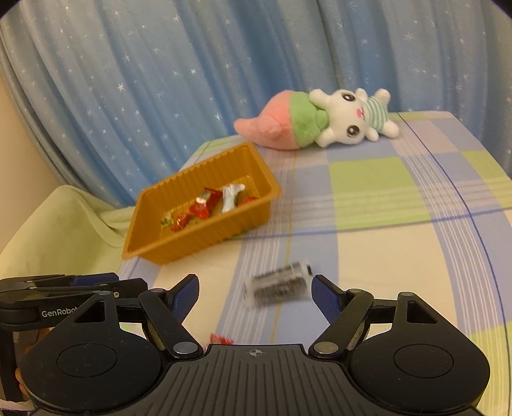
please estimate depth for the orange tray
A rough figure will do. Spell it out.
fifty centimetres
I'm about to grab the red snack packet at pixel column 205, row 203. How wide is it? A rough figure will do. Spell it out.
four centimetres
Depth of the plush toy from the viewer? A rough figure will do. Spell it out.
forty-five centimetres
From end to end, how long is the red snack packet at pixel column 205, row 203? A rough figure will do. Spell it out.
six centimetres
